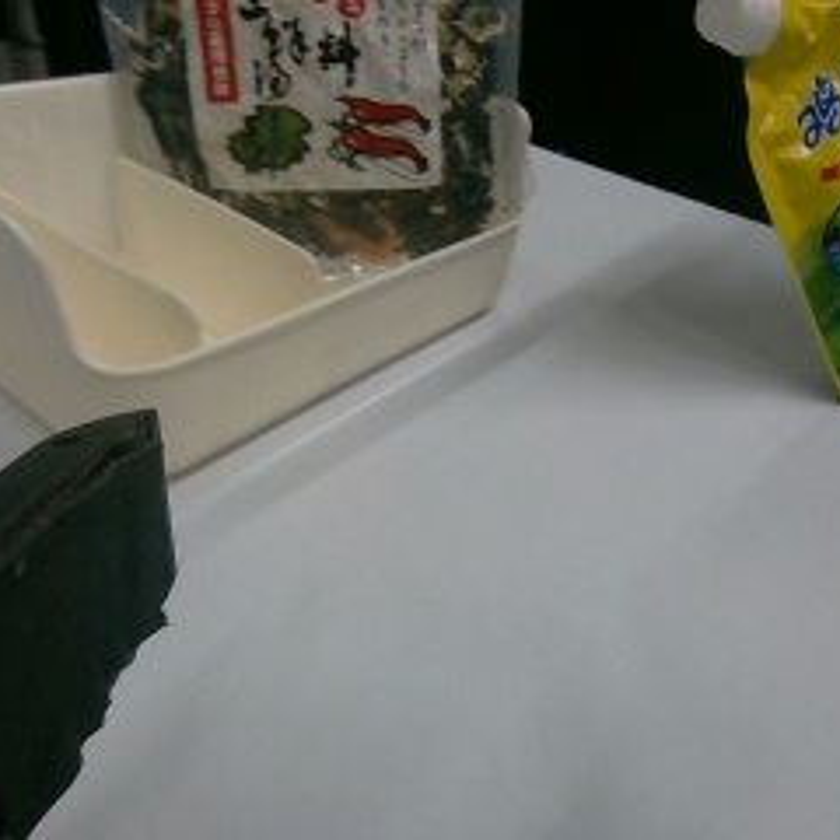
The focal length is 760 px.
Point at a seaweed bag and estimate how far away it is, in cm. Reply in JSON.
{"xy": [323, 103], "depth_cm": 30.3}
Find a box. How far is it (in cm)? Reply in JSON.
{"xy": [127, 302], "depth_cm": 24.3}
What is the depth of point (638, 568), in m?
0.25
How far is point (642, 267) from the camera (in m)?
0.45
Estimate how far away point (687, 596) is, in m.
0.24
